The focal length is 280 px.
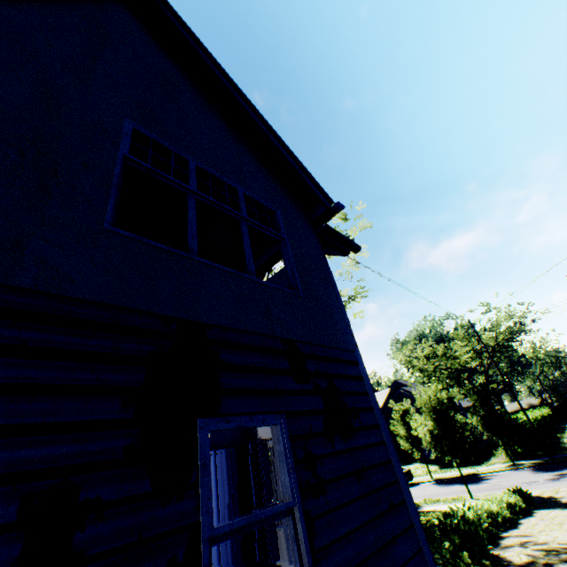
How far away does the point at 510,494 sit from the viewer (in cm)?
1210

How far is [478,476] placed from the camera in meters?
22.9

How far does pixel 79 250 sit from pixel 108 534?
2.06 m

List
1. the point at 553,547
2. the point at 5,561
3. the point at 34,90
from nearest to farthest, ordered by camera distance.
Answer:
the point at 5,561
the point at 34,90
the point at 553,547

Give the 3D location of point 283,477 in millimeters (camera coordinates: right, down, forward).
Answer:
(4, 1912, 2801)

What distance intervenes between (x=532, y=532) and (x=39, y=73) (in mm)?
14256

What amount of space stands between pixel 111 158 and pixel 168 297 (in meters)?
1.84

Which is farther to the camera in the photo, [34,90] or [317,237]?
[317,237]

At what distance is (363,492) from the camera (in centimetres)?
330

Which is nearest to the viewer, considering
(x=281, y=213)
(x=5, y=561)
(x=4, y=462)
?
(x=5, y=561)

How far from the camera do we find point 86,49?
4.02 meters

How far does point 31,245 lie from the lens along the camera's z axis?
2.20 metres

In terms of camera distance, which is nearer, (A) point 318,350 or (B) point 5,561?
(B) point 5,561

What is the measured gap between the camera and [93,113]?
3436 mm

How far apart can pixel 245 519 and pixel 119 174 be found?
360 centimetres

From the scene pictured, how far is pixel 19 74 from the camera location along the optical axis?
2.96 meters

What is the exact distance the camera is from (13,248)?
2.10m

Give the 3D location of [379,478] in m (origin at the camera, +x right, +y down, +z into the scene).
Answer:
(1.23, 2.50, 3.62)

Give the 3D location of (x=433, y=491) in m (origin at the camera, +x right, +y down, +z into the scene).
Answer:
(11.21, 15.52, 21.17)

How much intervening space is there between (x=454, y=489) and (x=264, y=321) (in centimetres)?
2488

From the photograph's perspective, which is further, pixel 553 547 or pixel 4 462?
pixel 553 547

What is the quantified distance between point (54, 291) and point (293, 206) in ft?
16.4

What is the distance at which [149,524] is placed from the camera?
6.00ft
